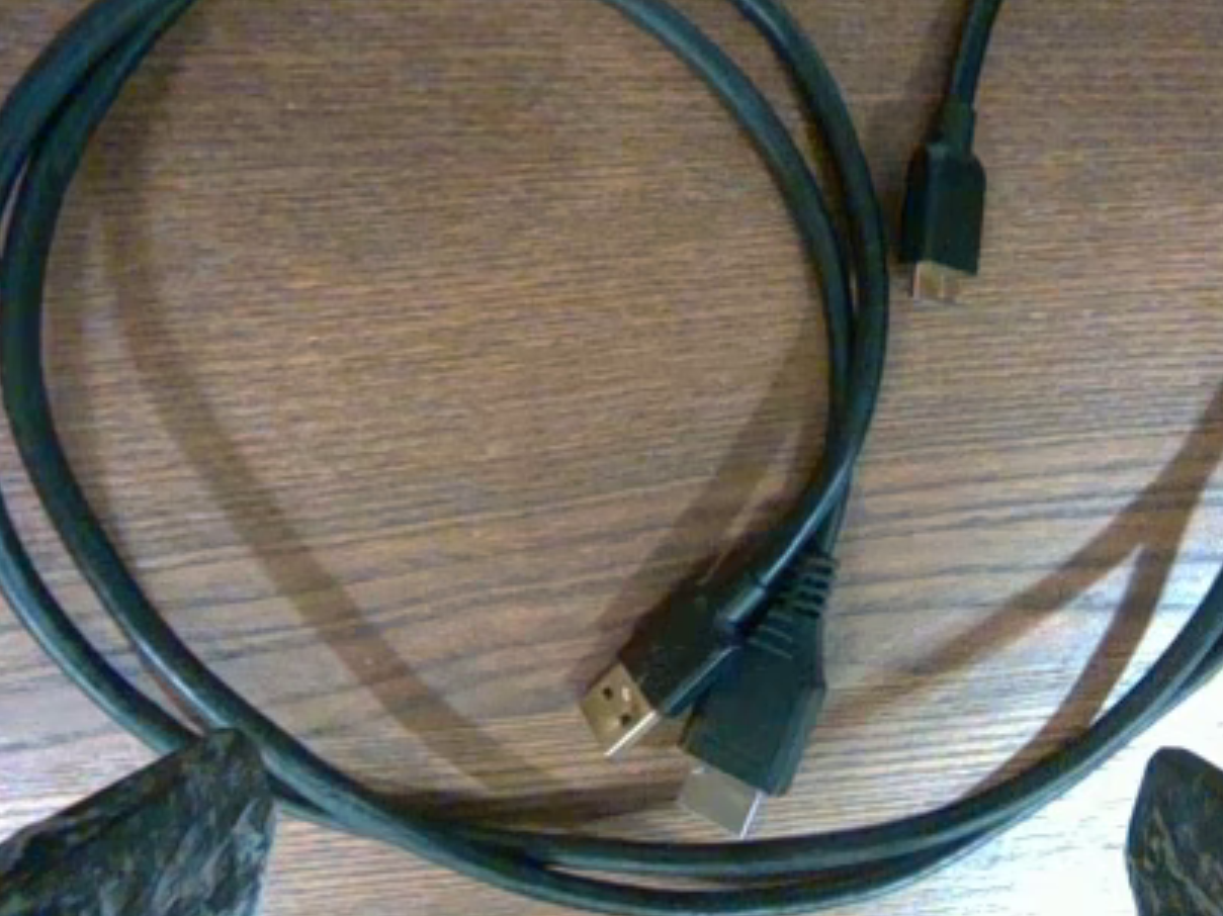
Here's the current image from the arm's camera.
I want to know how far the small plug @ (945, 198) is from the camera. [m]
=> about 0.175 m
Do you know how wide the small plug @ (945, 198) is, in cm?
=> about 1.4 cm
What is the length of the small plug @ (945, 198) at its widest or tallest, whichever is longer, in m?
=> about 0.034 m
